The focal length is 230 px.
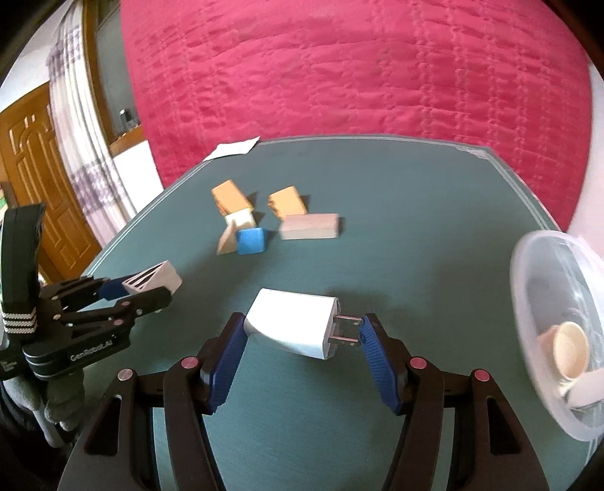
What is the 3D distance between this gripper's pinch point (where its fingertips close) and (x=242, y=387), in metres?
0.072

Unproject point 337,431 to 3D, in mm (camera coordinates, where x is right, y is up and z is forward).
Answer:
(21, -107, 112)

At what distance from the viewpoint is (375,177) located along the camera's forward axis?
0.335 metres

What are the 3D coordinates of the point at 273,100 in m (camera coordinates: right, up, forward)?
(-0.082, 0.438, 0.548)

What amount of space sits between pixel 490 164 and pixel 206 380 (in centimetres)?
55.3

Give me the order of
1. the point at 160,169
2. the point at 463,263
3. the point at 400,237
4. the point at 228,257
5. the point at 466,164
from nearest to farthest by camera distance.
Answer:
the point at 463,263 < the point at 400,237 < the point at 228,257 < the point at 466,164 < the point at 160,169

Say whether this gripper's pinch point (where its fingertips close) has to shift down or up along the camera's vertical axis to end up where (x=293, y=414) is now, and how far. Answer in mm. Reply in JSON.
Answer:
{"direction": "down", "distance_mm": 65}

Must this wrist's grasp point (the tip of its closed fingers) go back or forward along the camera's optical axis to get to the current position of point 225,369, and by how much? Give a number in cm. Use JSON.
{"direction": "back", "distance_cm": 4.9}

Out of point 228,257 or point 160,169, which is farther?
point 160,169

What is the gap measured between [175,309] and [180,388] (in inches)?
6.72

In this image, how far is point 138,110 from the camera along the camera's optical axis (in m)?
0.660

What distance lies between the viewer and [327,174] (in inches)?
14.29

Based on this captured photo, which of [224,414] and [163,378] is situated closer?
[163,378]

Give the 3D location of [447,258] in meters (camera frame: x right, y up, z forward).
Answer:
(0.141, -0.002, 0.196)

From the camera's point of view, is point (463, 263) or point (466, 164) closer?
point (463, 263)

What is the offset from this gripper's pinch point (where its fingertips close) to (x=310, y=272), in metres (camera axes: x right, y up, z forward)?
(0.006, 0.021, 0.085)

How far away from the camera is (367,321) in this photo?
0.106m

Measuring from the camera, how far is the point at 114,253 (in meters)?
0.317

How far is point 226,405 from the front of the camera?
0.133m

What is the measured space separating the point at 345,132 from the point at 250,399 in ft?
2.043

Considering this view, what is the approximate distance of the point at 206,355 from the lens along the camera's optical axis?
0.079 meters

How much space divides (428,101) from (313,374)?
63.7 cm

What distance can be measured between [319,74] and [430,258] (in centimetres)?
55.0

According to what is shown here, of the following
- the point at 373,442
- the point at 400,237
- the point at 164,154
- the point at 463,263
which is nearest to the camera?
the point at 373,442

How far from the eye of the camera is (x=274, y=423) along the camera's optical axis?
12.1 centimetres

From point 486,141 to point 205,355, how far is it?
2.393 feet

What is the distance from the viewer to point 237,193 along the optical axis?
12.15 inches
